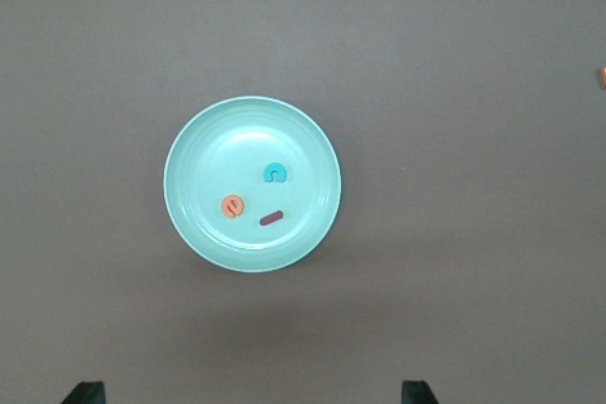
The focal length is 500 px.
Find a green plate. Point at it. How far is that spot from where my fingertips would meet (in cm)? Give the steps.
Where the fingertips would meet: at (255, 392), depth ≈ 16.4 cm
Green plate: at (233, 149), depth ≈ 56.9 cm
Ahead = object depth - fingertip depth = 56.9 - 16.4 = 40.5 cm
Right of the fingertips ≈ -5.1 cm
Down from the fingertips ≈ -12.4 cm
Straight-line distance = √(ahead² + right² + down²) = √(40.5² + (-5.1)² + (-12.4)²) = 42.7 cm
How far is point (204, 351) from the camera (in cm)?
60.8
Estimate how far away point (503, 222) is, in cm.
58.5
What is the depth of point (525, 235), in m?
0.59
